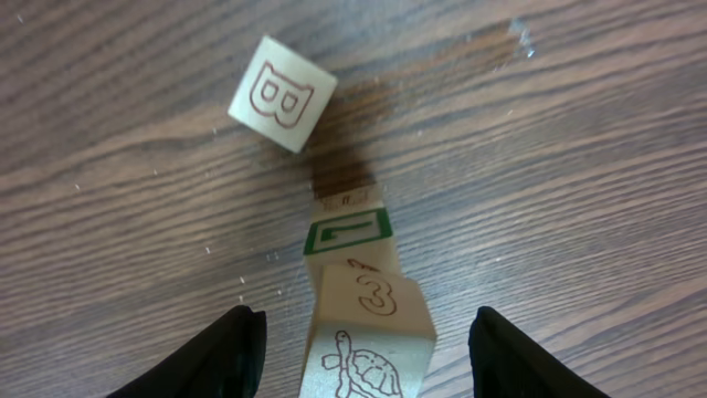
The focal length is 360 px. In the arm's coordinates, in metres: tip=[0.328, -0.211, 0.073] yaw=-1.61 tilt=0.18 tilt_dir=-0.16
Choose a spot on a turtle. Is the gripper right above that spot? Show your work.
Turtle: at (369, 377)
Where the gripper would land: (351, 326)
Gap right in the image ≈ 0.004 m
Gap up in the image ≈ -0.007 m
Image right, in the arm's axes = (cos(yaw), sin(yaw)) = (cos(-1.61), sin(-1.61)) = (-0.039, -0.999)
Image up, in the arm's axes = (-sin(yaw), cos(yaw)) = (0.999, -0.039)
Move = gap right · image right + gap up · image up = 0.004 · (-0.039, -0.999) + (-0.007) · (0.999, -0.039) = (-0.007, -0.004) m
Goal = tip + move = (0.328, -0.211) + (-0.007, -0.004) = (0.321, -0.215) m
Length of the move = √((-0.007)² + (-0.004)²) = 0.008 m
Lined up (within 0.02 m)? 0.008 < 0.02, so yes
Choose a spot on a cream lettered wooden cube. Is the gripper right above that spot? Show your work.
Cream lettered wooden cube: at (285, 88)
Where the gripper would land: (351, 326)
Gap right in the image ≈ -0.022 m
Gap up in the image ≈ 0.061 m
Image right, in the arm's axes = (cos(yaw), sin(yaw)) = (cos(-1.61), sin(-1.61)) = (-0.039, -0.999)
Image up, in the arm's axes = (-sin(yaw), cos(yaw)) = (0.999, -0.039)
Move = gap right · image right + gap up · image up = -0.022 · (-0.039, -0.999) + 0.061 · (0.999, -0.039) = (0.062, 0.020) m
Goal = tip + move = (0.328, -0.211) + (0.062, 0.020) = (0.390, -0.191) m
Length of the move = √(0.062² + 0.020²) = 0.065 m
Lined up (within 0.02 m)? 0.065 ≥ 0.02, so no
